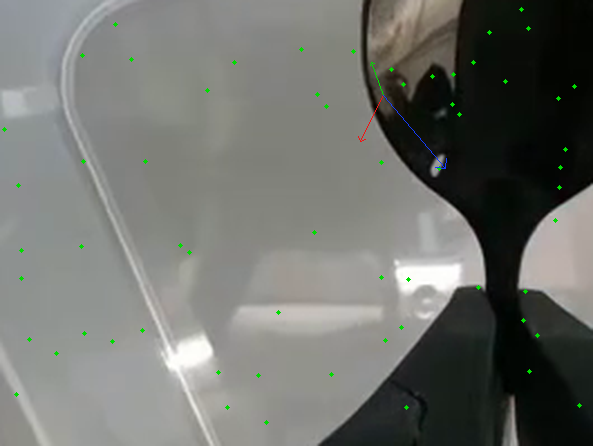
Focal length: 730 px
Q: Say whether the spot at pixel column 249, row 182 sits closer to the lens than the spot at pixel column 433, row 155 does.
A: No
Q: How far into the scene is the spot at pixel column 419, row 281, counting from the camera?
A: 171 mm
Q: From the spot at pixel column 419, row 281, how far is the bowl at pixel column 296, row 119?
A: 48 mm
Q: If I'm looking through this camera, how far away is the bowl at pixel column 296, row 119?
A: 163 mm
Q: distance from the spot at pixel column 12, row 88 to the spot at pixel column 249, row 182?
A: 51 mm
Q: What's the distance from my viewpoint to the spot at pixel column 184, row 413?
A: 178 mm
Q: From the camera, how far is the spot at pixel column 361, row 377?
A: 177 mm
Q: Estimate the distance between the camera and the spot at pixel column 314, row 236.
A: 169 mm
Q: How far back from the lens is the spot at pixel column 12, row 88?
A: 160 mm
